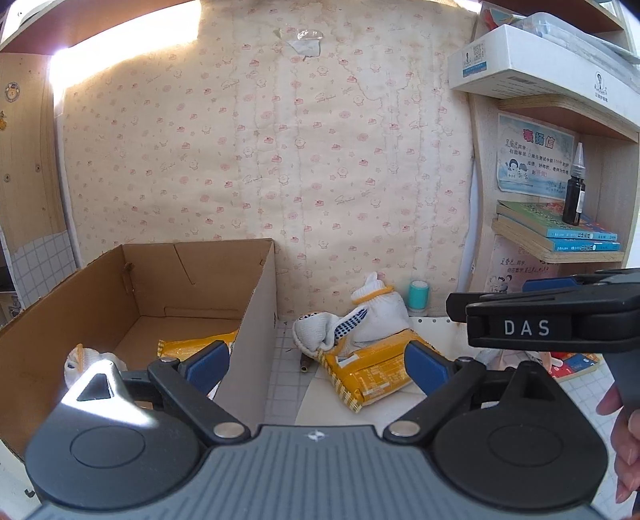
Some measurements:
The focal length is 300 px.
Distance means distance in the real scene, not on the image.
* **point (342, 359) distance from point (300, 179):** 19.9 cm
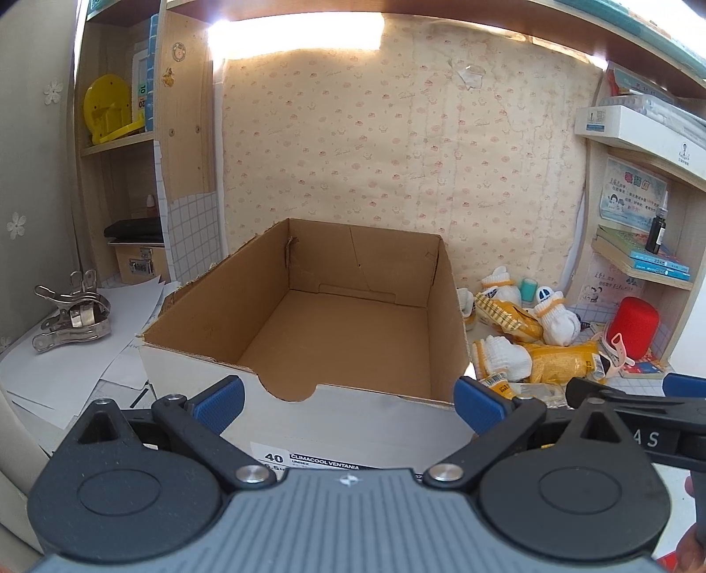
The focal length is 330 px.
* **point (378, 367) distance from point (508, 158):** 33.6 cm
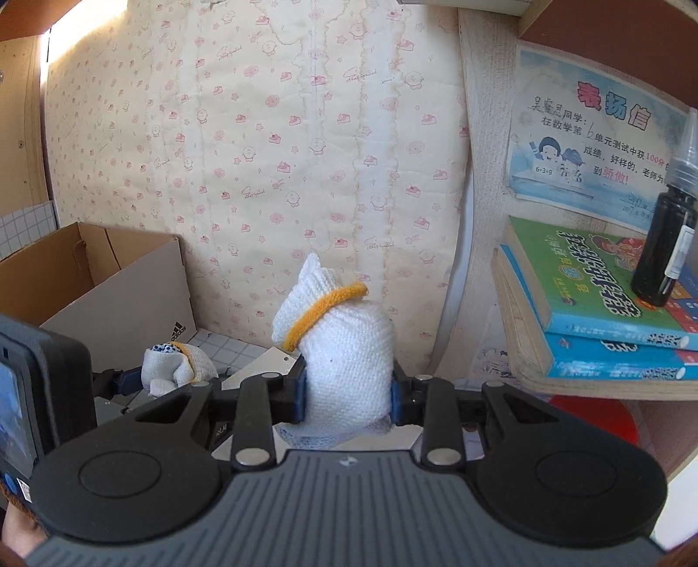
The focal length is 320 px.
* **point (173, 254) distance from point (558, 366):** 30.8 cm
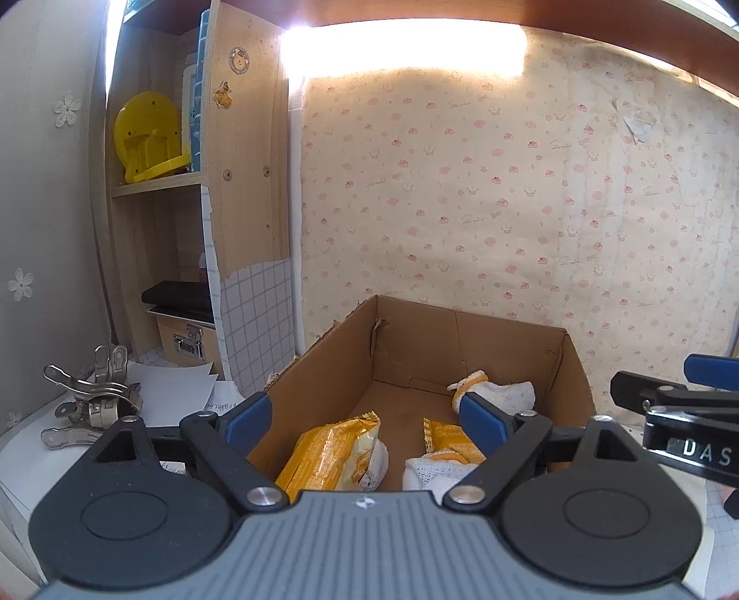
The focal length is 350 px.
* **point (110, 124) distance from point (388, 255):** 40.4 cm
